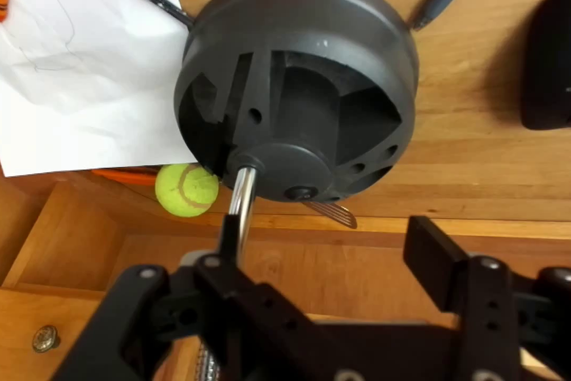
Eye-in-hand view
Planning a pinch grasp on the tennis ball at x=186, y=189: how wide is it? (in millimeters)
~63 millimeters.
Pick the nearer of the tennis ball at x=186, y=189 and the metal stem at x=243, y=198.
The metal stem.
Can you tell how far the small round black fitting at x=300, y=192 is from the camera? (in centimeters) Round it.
~25 centimeters.
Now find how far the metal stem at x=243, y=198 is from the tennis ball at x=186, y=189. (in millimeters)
~150 millimeters.
